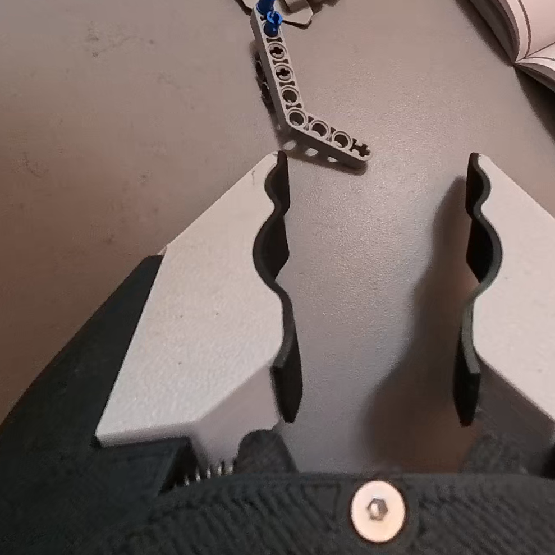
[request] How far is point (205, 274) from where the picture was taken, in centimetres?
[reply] Maybe 9.2 centimetres.
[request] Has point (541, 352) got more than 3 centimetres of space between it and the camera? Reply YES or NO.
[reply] YES
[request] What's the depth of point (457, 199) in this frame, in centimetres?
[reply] Approximately 14.6 centimetres.
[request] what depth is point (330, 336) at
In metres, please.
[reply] 0.146 metres, roughly.
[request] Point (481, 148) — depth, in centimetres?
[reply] Somewhere near 14.7 centimetres.
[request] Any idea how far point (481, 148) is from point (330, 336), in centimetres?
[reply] Close to 8.4 centimetres.
